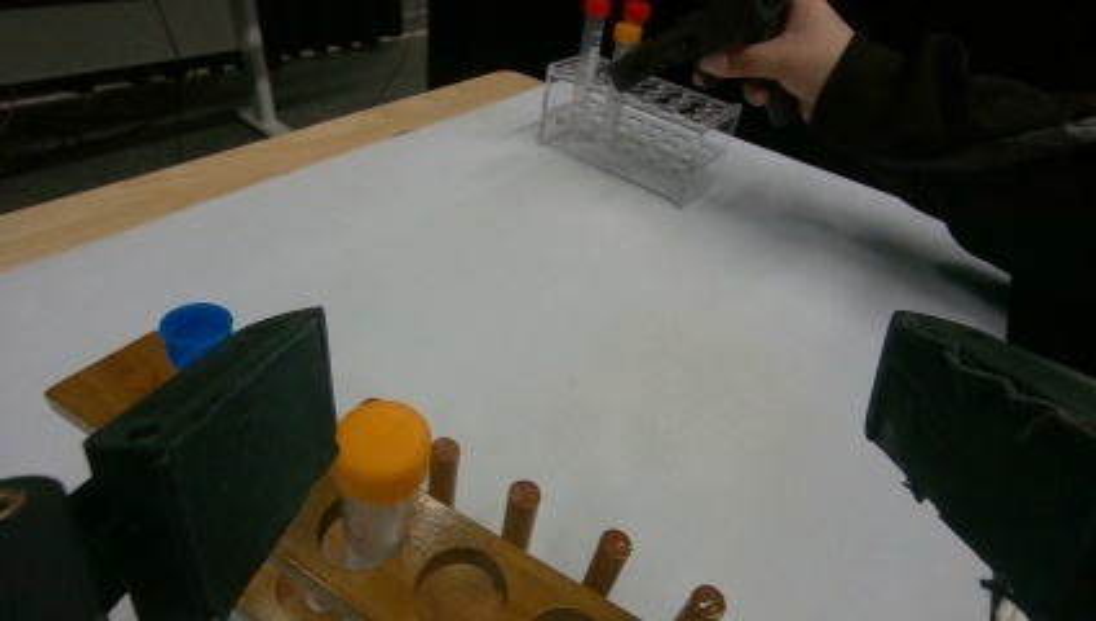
[request] Edge to edge, how wide is the test tube at pixel (381,461)?
[reply] 2 centimeters
[request] Compute the depth of the test tube at pixel (381,461) in camera coordinates.
[reply] 12 centimeters
